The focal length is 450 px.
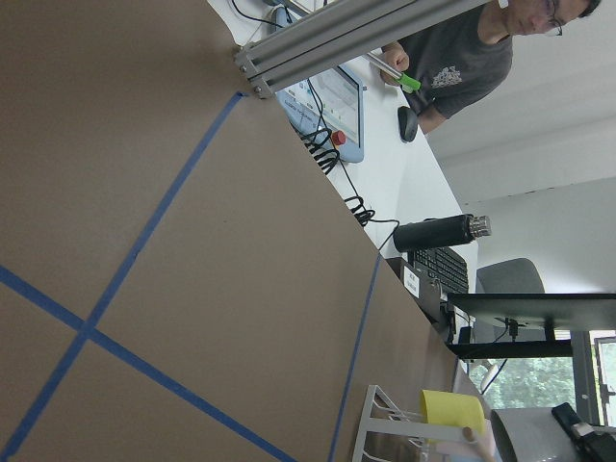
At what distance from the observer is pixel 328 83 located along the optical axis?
0.925m

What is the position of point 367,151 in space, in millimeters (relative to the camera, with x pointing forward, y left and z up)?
(1082, -143, 197)

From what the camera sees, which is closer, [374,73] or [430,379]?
[430,379]

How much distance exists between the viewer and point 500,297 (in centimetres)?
93.2

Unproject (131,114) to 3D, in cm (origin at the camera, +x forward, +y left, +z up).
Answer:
(44.3, 17.5, 11.8)

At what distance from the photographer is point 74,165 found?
0.390m

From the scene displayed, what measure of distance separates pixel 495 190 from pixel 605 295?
62.87 inches

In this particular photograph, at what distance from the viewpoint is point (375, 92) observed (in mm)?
1178

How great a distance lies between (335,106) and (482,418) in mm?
634

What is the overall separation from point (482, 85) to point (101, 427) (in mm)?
1526

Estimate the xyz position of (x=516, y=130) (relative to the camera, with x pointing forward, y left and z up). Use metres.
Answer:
(2.417, -1.128, 0.555)

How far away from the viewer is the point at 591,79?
2366mm

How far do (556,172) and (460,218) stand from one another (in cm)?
144.5

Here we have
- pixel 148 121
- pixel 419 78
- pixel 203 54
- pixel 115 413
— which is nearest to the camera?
pixel 115 413

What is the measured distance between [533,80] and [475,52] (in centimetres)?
128.7

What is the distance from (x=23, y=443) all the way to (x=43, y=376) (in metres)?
0.047

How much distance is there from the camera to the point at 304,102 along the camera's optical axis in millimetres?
837

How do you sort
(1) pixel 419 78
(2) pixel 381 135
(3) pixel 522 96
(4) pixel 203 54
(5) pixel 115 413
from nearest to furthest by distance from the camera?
(5) pixel 115 413 → (4) pixel 203 54 → (2) pixel 381 135 → (1) pixel 419 78 → (3) pixel 522 96

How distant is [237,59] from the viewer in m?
0.572

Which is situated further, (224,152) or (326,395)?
(326,395)

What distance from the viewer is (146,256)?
433 millimetres

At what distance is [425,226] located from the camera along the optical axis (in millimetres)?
1092

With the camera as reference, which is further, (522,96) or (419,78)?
(522,96)
